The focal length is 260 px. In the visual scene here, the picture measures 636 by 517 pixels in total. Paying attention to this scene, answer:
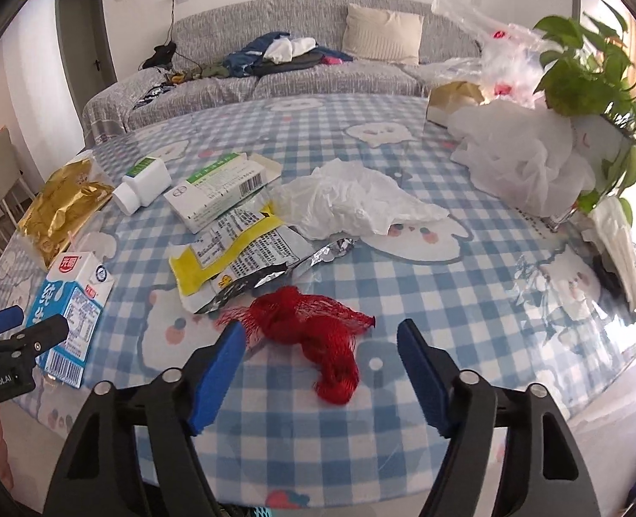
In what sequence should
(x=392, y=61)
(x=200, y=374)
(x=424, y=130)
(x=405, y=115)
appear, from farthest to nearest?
(x=392, y=61)
(x=405, y=115)
(x=424, y=130)
(x=200, y=374)

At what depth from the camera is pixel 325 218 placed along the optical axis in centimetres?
20.6

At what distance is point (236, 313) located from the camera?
0.170 m

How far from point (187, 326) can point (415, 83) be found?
3.703ft

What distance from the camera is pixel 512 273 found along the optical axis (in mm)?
179

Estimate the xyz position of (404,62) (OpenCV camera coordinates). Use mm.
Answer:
(464, -1069, 1074)

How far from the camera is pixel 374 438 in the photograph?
0.382 ft

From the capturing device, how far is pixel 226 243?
0.187 m

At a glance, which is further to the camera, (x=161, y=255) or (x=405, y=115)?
(x=405, y=115)

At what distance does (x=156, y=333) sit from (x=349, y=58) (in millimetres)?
1389

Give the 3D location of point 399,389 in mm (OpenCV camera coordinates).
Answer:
(47, 76, 134)

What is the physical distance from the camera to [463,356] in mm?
141

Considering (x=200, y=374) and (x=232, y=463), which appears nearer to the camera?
(x=200, y=374)

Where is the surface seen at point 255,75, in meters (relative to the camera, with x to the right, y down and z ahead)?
(-0.269, -0.780, 0.896)

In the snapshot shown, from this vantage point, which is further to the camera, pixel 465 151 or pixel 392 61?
pixel 392 61

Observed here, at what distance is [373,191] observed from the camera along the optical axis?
0.240 m

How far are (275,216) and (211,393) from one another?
0.148 m

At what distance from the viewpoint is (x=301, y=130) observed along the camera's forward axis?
13.69 inches

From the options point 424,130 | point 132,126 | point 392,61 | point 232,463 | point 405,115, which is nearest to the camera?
point 232,463

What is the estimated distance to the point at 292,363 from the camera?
0.148m

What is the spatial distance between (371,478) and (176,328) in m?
0.158

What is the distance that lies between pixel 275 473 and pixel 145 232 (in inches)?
9.61

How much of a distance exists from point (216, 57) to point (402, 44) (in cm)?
105.3
